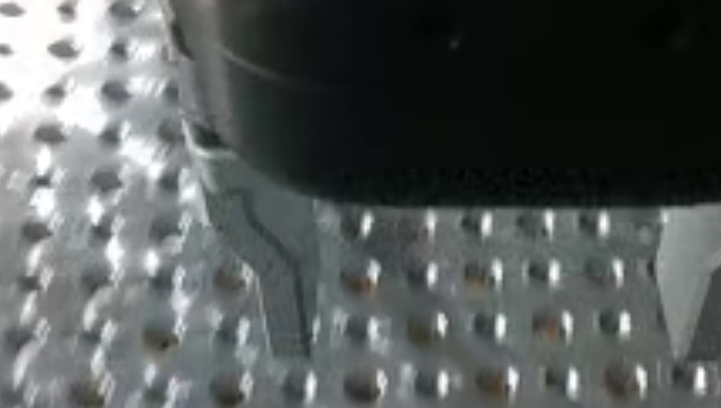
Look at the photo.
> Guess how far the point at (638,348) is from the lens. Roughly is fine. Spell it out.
twenty-two centimetres
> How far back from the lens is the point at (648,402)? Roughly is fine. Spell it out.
twenty-one centimetres
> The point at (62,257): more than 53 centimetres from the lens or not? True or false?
false
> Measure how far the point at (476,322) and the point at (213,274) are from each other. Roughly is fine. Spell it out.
six centimetres
